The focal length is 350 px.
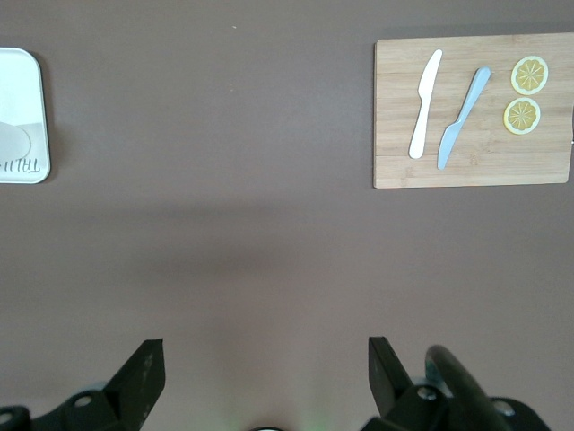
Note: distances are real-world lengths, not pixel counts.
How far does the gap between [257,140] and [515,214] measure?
1.539 ft

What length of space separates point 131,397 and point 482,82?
0.64 meters

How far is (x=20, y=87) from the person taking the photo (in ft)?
1.89

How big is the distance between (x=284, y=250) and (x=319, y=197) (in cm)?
11.2

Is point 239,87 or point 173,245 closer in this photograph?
point 239,87

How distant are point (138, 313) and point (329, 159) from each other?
1.488 ft

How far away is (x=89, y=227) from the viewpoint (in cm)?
62.2

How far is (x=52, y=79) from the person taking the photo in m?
0.58

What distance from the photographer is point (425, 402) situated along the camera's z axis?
102 millimetres

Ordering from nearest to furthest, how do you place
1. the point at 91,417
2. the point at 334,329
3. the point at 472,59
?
the point at 91,417 → the point at 472,59 → the point at 334,329

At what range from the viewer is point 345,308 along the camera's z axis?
0.64 metres

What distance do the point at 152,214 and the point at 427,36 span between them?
0.55 meters

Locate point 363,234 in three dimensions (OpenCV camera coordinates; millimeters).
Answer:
(132, 32, 617)

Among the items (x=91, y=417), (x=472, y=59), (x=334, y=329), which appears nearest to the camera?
(x=91, y=417)

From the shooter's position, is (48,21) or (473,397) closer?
(473,397)

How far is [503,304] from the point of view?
0.64m

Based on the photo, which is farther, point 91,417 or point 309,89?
point 309,89

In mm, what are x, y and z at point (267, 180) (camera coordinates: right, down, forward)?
(-37, -64, 603)

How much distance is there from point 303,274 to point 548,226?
44.3cm

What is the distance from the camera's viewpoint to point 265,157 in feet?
1.96

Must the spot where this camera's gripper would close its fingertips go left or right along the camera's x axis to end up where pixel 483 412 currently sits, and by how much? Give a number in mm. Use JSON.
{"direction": "right", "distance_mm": 64}

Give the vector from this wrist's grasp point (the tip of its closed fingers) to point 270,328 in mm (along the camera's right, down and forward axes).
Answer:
(-24, 149, 487)

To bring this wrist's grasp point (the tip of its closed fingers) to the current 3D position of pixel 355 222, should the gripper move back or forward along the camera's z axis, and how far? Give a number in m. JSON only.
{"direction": "forward", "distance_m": 0.450}

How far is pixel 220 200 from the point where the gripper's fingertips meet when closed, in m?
0.47

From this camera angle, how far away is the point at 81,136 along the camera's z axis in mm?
593

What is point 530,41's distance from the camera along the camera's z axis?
550mm

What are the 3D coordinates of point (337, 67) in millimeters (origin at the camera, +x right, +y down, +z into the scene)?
(80, -245, 569)
